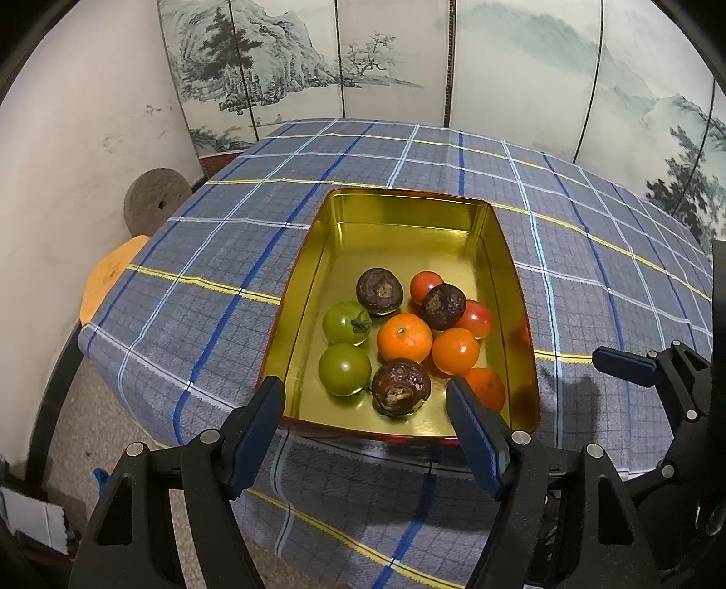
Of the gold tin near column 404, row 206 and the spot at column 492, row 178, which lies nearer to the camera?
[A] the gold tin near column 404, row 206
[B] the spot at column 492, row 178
[A] the gold tin near column 404, row 206
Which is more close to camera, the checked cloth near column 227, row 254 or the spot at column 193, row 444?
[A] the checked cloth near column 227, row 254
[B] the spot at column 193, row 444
[B] the spot at column 193, row 444
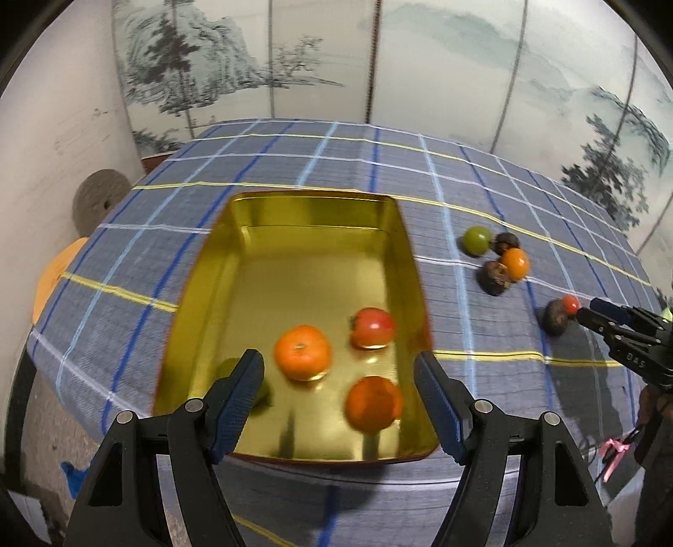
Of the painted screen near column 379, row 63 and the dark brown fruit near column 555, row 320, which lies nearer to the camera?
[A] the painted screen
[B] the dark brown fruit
[B] the dark brown fruit
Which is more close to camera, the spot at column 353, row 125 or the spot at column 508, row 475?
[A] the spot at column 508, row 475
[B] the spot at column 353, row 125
[A] the spot at column 508, row 475
